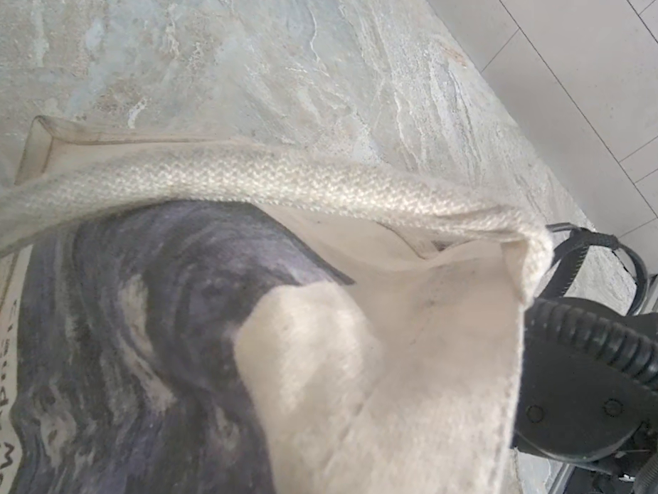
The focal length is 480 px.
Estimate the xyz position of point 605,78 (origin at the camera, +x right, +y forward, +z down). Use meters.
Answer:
(0.374, 0.628, -0.210)

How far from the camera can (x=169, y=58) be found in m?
0.49

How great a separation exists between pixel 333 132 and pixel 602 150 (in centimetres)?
41.2

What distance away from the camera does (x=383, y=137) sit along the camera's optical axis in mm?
568

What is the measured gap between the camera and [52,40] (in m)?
0.45

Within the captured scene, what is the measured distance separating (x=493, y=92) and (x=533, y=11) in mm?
106

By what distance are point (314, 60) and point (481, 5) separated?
29.9cm

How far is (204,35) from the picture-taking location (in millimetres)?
521

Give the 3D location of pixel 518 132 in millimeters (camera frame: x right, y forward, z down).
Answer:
(278, 688, -154)

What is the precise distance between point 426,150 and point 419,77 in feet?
0.35

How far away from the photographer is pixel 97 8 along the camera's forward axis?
0.48m

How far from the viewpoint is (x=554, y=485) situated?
475 millimetres

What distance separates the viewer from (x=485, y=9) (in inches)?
27.48

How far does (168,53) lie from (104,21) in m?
0.06

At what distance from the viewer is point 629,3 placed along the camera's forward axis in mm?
576

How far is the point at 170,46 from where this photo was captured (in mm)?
499

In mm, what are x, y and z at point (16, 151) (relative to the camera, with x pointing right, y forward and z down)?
(-240, 405, -66)
